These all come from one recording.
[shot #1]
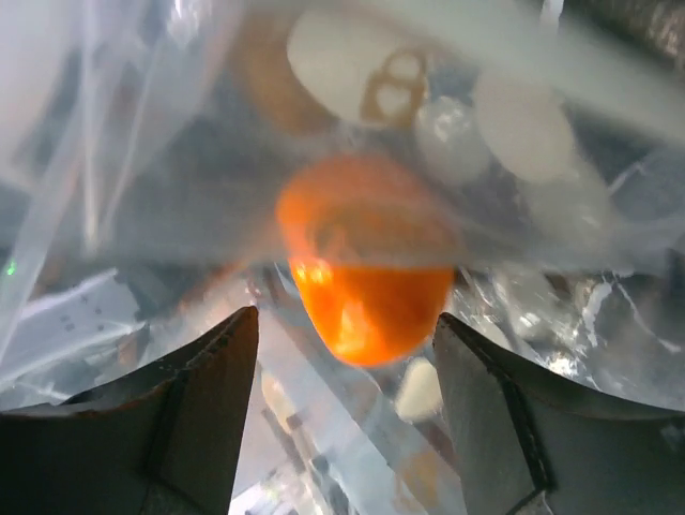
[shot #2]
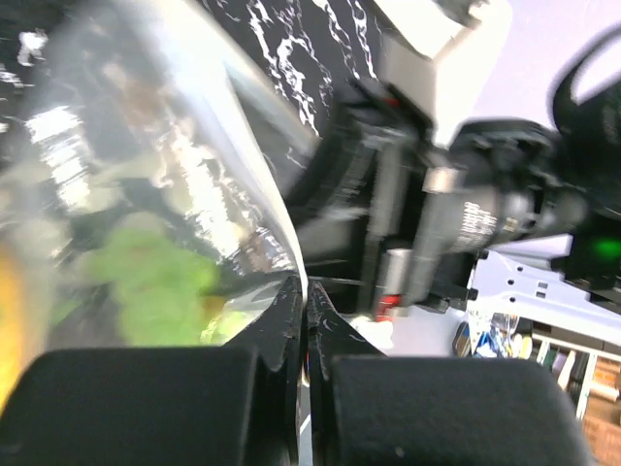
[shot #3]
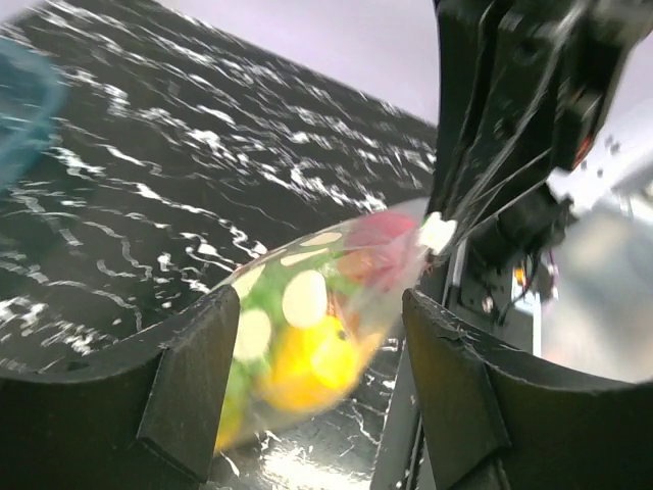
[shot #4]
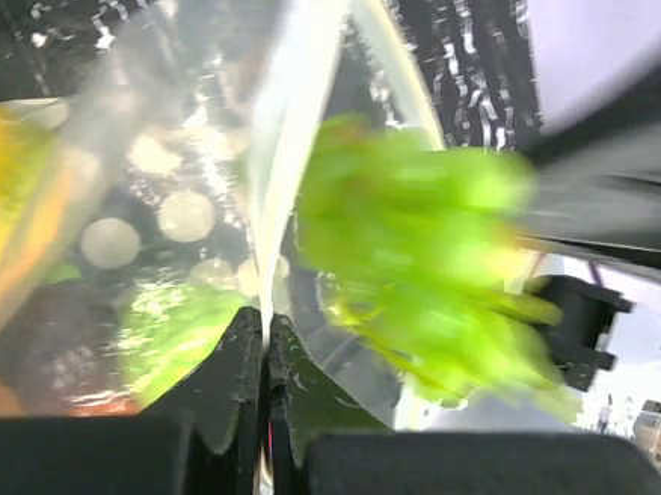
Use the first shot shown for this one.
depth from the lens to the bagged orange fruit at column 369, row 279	147 millimetres
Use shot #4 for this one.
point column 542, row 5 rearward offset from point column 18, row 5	390 millimetres
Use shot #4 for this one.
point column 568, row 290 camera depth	490 millimetres
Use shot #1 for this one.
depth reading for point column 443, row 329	131 millimetres
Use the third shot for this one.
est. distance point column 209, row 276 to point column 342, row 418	207 millimetres
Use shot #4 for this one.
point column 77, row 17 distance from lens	291 millimetres
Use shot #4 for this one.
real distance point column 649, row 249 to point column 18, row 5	285 millimetres
